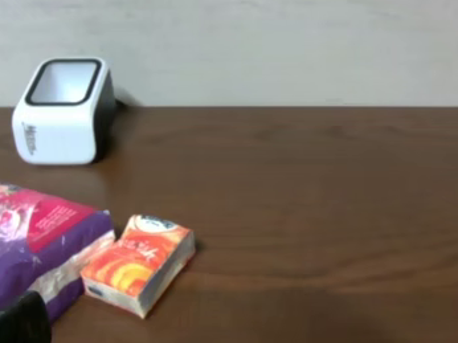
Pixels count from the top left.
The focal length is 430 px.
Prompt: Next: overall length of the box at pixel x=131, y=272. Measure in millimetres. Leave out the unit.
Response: 70

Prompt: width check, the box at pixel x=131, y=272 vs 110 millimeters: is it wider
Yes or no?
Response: no

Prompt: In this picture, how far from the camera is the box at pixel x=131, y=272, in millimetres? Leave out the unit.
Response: 293

